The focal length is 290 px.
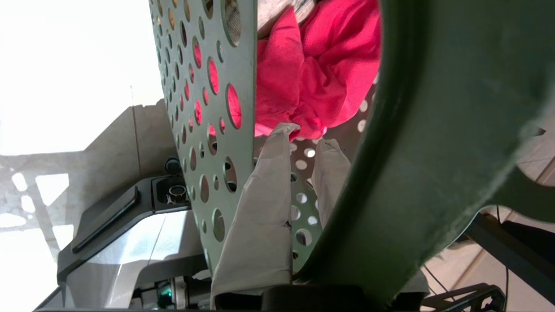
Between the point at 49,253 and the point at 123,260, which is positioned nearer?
the point at 123,260

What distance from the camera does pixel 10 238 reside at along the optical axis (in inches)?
22.52

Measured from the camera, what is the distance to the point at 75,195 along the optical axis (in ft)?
1.89

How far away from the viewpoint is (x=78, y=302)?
1.301 feet

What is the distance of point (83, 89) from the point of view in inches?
19.18

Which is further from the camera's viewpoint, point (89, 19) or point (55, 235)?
point (55, 235)

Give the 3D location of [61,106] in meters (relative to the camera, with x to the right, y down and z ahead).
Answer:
(-0.362, -0.084, 0.486)

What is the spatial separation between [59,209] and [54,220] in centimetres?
3.0

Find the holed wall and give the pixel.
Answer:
[199, 106]

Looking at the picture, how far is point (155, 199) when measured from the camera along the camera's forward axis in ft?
1.19

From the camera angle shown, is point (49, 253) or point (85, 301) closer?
point (85, 301)

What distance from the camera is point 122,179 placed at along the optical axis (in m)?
0.60

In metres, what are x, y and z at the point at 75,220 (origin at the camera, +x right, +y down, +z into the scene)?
(-0.425, 0.136, 0.607)

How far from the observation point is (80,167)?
552 mm

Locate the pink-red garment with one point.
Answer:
(320, 76)

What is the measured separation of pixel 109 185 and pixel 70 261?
254 mm

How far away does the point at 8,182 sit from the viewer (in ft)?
1.69

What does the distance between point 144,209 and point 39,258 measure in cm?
46.8

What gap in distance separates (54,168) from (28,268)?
26.6 centimetres
